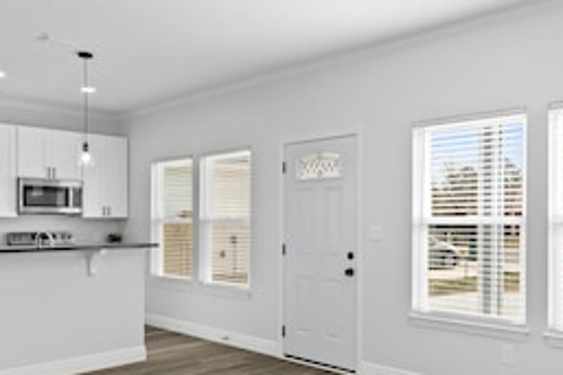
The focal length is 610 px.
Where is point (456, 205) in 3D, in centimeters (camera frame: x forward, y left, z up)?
(461, -134, -14)

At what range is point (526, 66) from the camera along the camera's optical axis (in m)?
4.18

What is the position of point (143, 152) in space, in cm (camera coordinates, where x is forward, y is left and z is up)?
(801, 174, 42)

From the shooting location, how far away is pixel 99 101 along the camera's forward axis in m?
7.66

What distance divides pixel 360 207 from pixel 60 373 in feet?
9.66

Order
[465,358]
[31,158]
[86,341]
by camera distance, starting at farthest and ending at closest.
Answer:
[31,158] → [86,341] → [465,358]

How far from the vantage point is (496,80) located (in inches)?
171

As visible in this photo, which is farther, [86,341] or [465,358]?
[86,341]

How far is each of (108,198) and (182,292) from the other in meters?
1.66

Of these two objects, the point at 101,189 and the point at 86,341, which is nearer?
the point at 86,341

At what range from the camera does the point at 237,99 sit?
21.7 feet

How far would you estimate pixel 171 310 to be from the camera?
24.7ft

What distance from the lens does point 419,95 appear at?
4843 mm

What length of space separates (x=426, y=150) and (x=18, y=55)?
3.64 metres

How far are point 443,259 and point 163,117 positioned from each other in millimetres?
4290

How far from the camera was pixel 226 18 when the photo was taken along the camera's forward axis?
459cm

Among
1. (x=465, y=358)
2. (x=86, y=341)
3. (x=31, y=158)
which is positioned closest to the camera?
(x=465, y=358)

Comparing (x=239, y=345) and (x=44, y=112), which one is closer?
(x=239, y=345)

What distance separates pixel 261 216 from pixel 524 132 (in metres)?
2.91

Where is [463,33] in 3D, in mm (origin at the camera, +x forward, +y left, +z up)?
(4570, -1359, 1126)

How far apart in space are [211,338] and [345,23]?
3.84 meters

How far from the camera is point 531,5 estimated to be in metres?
4.14

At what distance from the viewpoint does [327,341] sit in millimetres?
5481
